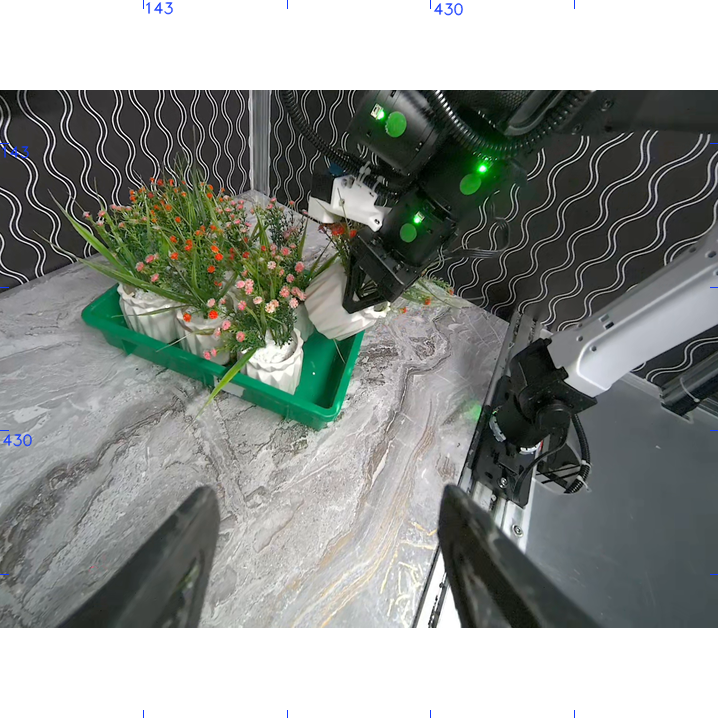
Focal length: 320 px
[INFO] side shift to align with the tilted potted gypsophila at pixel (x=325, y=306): Left: 5 millimetres.
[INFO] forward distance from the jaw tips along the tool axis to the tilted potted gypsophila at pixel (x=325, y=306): 287 millimetres.
